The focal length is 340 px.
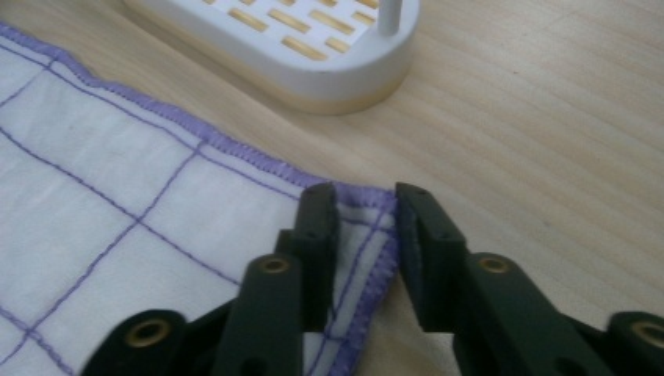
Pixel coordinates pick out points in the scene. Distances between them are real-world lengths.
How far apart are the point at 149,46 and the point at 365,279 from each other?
15.0 cm

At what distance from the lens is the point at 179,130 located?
0.140 metres

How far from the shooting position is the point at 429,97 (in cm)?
13.7

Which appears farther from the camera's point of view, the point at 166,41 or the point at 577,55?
the point at 166,41

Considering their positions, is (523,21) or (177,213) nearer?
(177,213)

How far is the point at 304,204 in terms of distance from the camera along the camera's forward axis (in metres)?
0.087

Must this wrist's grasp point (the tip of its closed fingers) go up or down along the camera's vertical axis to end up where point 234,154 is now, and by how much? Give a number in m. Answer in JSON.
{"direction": "up", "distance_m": 0.020}

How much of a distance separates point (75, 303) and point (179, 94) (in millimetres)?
89

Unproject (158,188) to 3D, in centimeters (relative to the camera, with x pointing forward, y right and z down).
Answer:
(13.0, -6.6, 0.0)

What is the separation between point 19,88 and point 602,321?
0.810 feet

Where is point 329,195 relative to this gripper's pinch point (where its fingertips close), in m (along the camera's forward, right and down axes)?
(-0.021, -0.009, -0.005)

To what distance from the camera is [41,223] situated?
12.8cm

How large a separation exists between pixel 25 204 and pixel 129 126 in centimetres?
4.8

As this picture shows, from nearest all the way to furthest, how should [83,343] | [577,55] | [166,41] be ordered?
[83,343], [577,55], [166,41]

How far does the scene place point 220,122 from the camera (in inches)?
5.52

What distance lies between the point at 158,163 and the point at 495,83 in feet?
0.455

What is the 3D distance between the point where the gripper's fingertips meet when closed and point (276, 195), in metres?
0.032

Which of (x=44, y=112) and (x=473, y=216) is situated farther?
(x=44, y=112)

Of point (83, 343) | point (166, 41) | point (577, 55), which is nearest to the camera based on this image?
point (83, 343)

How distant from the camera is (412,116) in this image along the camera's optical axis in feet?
0.439

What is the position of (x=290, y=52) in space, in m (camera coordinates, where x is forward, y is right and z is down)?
(0.119, -0.014, -0.047)

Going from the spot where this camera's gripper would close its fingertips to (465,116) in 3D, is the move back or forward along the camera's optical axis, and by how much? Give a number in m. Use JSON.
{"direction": "forward", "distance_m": 0.019}

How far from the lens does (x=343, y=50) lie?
13.3 cm

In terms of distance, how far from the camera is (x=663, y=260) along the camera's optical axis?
106 millimetres

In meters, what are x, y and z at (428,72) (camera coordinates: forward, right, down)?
(0.142, 0.040, -0.048)

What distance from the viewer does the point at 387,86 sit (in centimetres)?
13.1

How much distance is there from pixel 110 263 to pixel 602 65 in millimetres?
203
